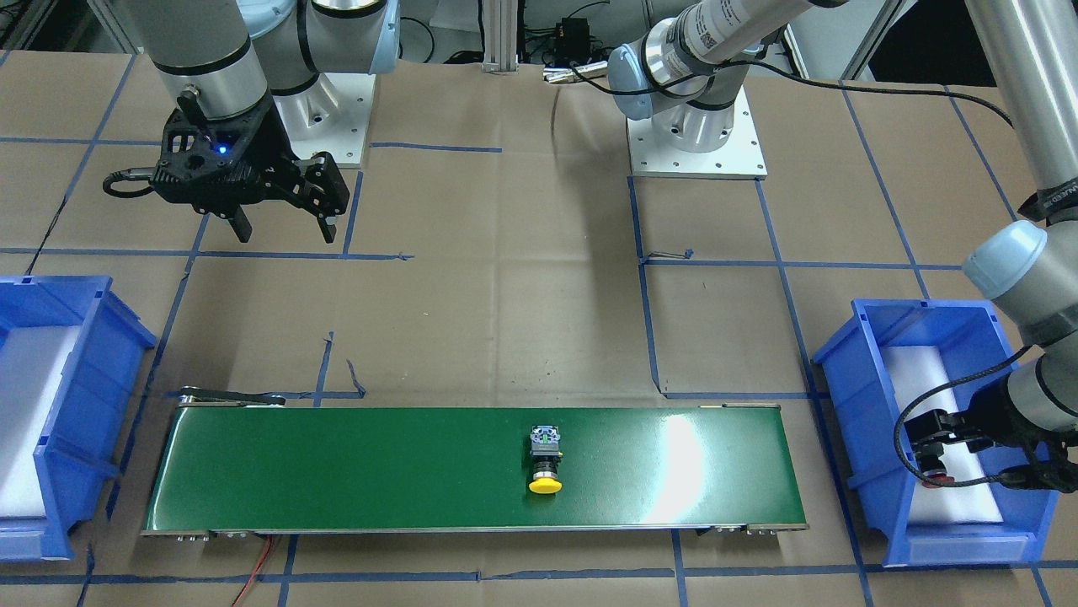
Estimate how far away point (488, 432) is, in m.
0.757
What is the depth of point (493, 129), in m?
1.118
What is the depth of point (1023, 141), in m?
0.628
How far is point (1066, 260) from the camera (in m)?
0.552
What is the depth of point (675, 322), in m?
0.935
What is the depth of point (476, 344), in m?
0.895
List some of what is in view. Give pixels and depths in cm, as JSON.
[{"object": "aluminium frame post", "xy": [500, 17], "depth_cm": 108.8}, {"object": "red black power wire", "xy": [262, 561], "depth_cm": 72.7}]
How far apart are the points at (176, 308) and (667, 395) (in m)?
0.758
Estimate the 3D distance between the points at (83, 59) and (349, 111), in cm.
56.0
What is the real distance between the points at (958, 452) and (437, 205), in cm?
87.1
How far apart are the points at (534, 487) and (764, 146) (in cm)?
80.4
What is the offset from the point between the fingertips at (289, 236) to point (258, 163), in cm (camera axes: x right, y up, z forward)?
2.4, 5.0, -11.9
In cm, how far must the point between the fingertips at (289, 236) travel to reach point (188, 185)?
17.7
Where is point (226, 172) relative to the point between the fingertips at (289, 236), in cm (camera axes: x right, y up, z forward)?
2.5, 2.9, -17.5
